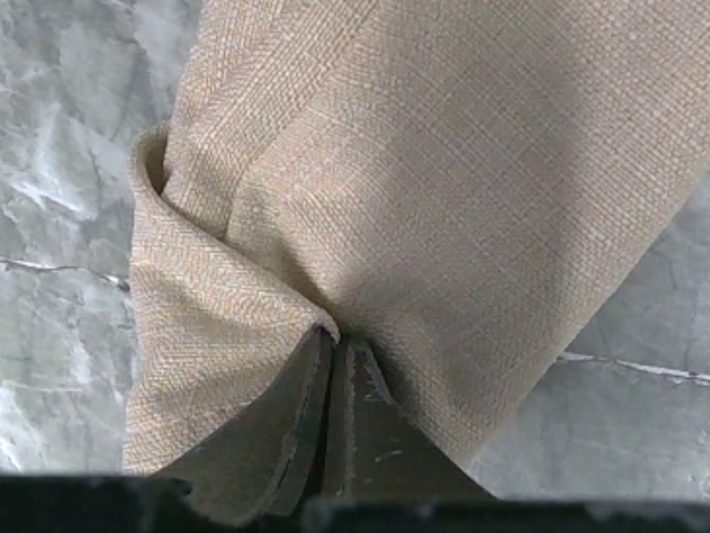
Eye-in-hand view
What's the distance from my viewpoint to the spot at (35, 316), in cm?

About 18.2 cm

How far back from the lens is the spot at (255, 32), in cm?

About 13.1 cm

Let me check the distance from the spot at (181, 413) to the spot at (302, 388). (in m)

About 0.051 m

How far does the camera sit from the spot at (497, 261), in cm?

About 12.7 cm

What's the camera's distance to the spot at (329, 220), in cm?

About 13.5 cm

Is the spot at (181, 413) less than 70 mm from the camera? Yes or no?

No

